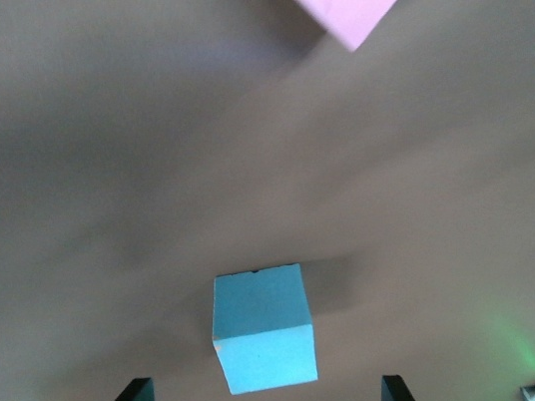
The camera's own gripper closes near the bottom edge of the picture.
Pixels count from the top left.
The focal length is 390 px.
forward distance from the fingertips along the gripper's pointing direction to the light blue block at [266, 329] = 7 centimetres
